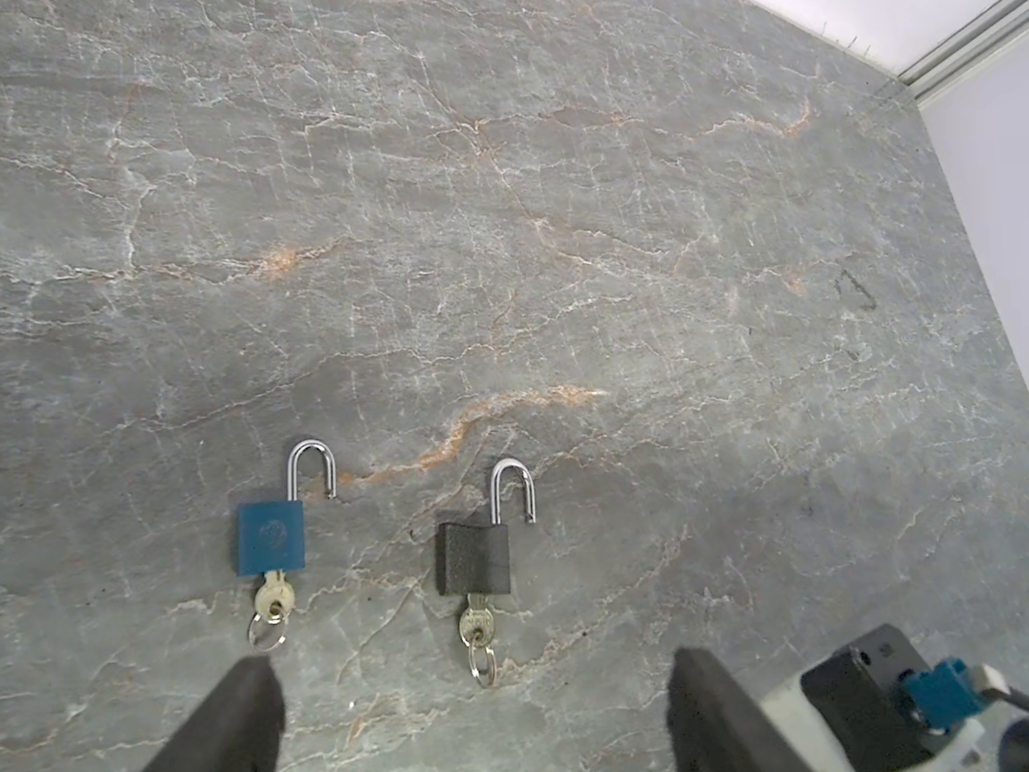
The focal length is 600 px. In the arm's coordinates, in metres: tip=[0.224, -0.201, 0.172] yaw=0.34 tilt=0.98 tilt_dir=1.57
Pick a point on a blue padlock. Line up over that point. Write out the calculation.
Blue padlock: at (270, 523)
Where the gripper would land: (264, 671)
Offset right in the image: about -0.006 m
Offset up in the image: about 0.049 m
Image right, in the arm's axes = (cos(yaw), sin(yaw)) = (cos(0.34), sin(0.34)) = (0.943, 0.333)
Image up, in the arm's axes = (-sin(yaw), cos(yaw)) = (-0.333, 0.943)
Move = offset right * image right + offset up * image up = -0.006 * (0.943, 0.333) + 0.049 * (-0.333, 0.943) = (-0.022, 0.044) m
Target = tip + move = (0.224, -0.201) + (-0.022, 0.044) = (0.202, -0.157) m
Distance to move = sqrt((-0.022)^2 + 0.044^2) = 0.049 m
Lined up to begin with (within 0.02 m)? 0.049 >= 0.02, so no
